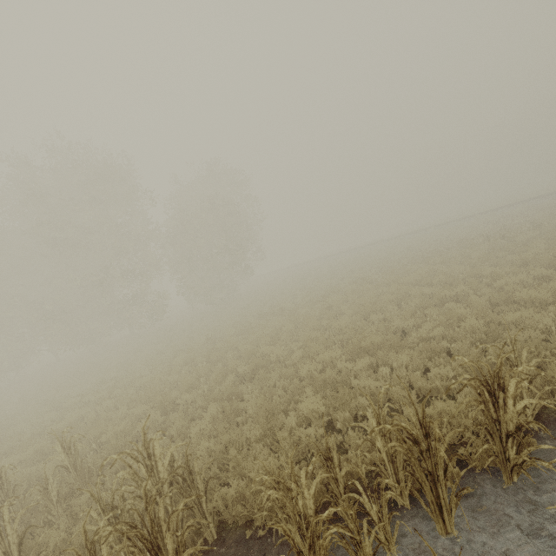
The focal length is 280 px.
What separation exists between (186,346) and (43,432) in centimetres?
764

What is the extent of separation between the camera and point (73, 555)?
4.46 meters

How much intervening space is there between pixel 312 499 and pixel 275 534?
4.55ft

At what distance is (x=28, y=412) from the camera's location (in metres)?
13.4

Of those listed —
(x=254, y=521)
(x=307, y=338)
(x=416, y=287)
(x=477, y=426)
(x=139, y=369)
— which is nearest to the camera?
(x=477, y=426)

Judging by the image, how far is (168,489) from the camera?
403 cm

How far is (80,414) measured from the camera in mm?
10445

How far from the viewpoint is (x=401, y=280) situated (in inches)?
560

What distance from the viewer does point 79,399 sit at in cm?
1227

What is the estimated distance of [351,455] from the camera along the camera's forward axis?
4629mm

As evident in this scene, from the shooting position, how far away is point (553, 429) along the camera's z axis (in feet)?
14.0

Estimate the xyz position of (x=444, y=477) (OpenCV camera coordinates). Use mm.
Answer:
(1965, 2355, 3283)

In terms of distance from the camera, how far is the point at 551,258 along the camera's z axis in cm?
1020

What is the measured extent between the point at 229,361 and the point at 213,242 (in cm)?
1979

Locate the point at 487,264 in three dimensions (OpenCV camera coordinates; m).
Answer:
(9.70, -0.62, 12.86)

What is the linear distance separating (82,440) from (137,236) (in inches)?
786

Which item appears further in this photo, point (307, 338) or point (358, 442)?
point (307, 338)

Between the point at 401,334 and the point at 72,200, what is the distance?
2511cm

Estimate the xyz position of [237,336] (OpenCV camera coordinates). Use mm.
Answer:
(-2252, 3270, 15500)

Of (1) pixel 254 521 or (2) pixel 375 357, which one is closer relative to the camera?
(1) pixel 254 521

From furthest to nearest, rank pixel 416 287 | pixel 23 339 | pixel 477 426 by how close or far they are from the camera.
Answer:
pixel 23 339 → pixel 416 287 → pixel 477 426

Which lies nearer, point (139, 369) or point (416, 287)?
point (416, 287)
